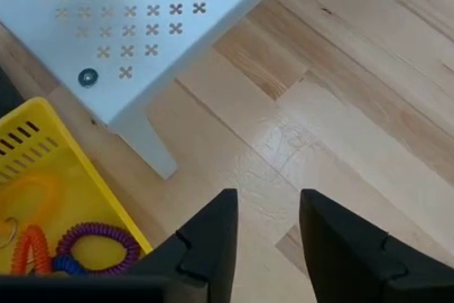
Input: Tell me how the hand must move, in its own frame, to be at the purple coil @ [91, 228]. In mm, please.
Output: Left by 117 millimetres, then down by 101 millimetres, then forward by 135 millimetres.
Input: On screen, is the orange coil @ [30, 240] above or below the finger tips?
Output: Below.
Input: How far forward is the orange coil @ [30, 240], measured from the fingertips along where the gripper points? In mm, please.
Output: 117 millimetres.
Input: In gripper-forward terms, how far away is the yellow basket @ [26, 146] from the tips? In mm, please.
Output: 160 millimetres.
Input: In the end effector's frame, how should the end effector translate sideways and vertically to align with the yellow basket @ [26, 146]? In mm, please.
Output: Left by 169 millimetres, then down by 45 millimetres.
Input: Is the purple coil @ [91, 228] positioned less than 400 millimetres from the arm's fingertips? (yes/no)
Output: Yes.
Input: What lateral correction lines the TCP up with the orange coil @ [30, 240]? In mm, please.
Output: Left by 153 millimetres.
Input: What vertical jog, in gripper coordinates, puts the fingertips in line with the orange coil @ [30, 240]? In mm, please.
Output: Down by 99 millimetres.
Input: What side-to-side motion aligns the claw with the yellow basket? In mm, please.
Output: Left by 169 millimetres.
